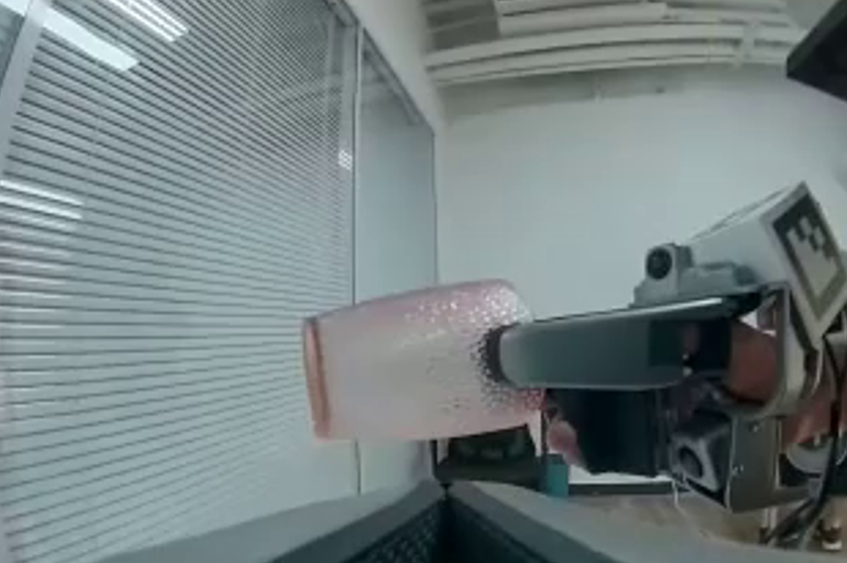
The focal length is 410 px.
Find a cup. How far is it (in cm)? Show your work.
Location: (403, 362)
Endpoints: (407, 293), (431, 439)
Span in pixels = √((431 − 407)² + (439 − 293)²) = 148 px
Real span ≈ 6.1 cm
Depth = focal length × real span ÷ span in pixels = 410 × 6.1 ÷ 148 = 16.9 cm
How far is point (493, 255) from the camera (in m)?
2.56
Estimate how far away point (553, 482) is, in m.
2.34
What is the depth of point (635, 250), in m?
2.40
